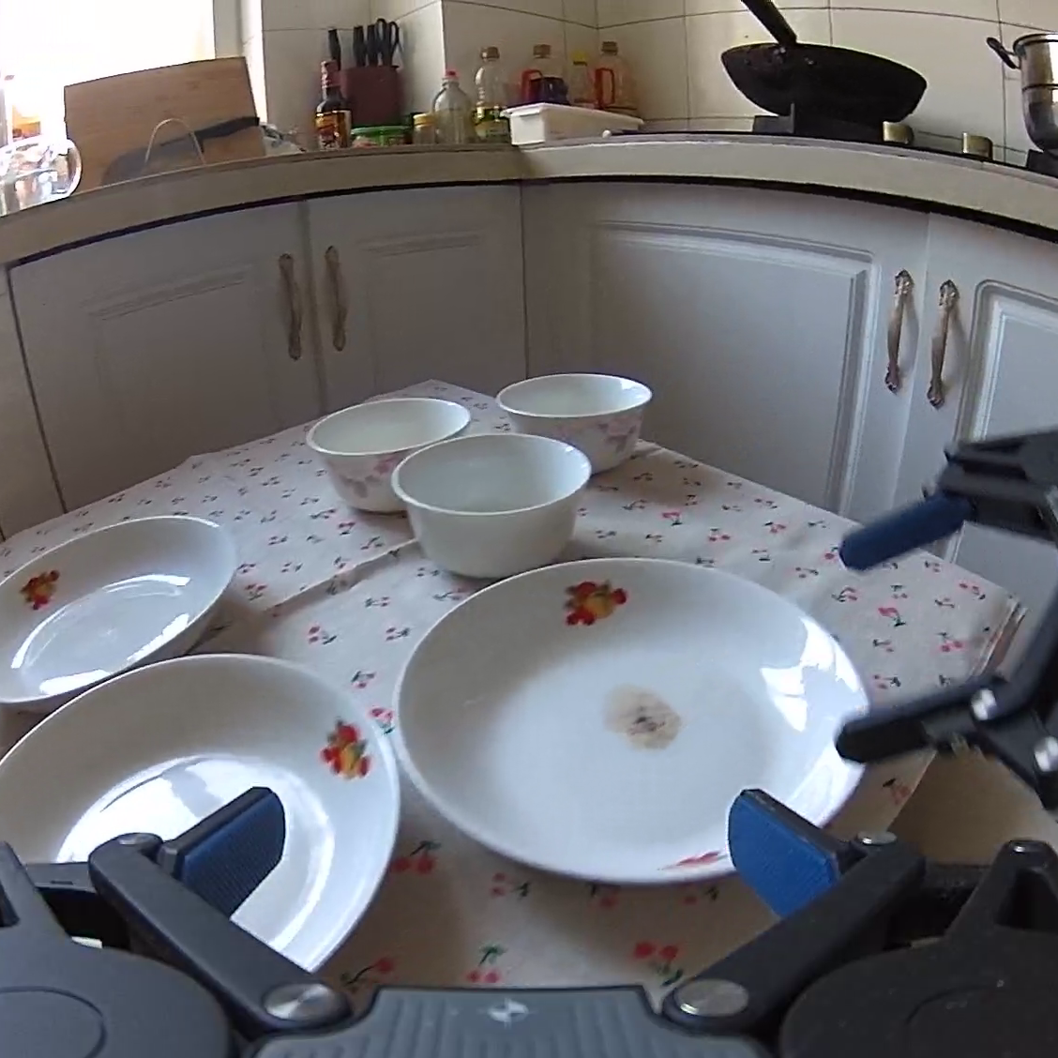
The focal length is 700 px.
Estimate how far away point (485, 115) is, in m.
1.01
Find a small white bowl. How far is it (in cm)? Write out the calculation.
Position in the image: (512, 518)
Endpoints: (406, 505), (577, 505)
Size in pixels = 577 − 406 = 171 px
Actual size ≈ 8.5 cm
Depth = focal length × actual size / size in pixels = 700 × 8.5 / 171 = 34.8 cm
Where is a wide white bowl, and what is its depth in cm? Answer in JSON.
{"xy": [127, 595], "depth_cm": 38.6}
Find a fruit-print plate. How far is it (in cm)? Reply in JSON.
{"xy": [585, 717], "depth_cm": 28.0}
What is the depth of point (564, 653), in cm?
31.2
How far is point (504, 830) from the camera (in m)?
0.23
